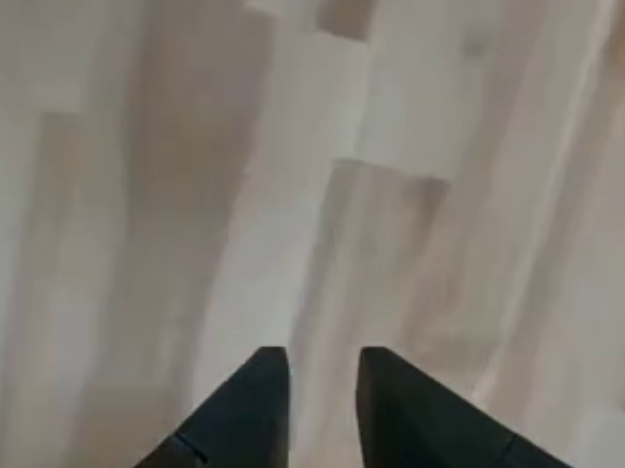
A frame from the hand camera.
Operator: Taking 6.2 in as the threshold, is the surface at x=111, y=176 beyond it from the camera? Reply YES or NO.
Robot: YES
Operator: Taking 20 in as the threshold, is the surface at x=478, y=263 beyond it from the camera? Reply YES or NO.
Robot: NO
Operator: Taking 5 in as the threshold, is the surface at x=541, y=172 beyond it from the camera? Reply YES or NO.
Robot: YES
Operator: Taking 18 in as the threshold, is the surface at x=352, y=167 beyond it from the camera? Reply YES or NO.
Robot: NO
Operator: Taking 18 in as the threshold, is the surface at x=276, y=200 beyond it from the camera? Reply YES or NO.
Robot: NO
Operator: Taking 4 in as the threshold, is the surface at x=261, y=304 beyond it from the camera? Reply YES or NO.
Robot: YES
